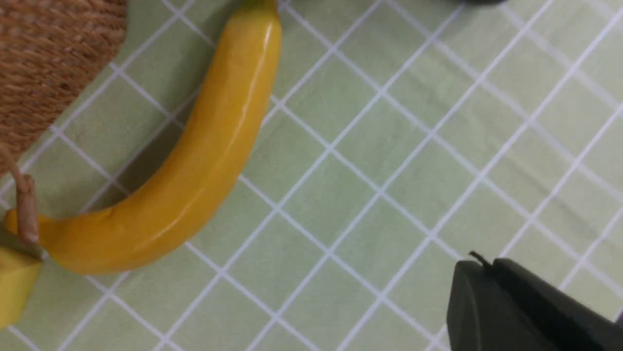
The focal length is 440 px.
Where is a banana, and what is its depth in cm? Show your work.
Position in the image: (209, 146)
Opposite edges: (73, 271), (279, 55)
Size in pixels = √((279 - 73)² + (271 - 55)²) = 298 px
True size ≈ 14.4 cm
Distance from the camera = focal length × true size / size in pixels = 440 × 14.4 / 298 = 21.3 cm
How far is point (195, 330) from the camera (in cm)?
23.9
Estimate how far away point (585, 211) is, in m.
0.262
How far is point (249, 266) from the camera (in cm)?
24.4
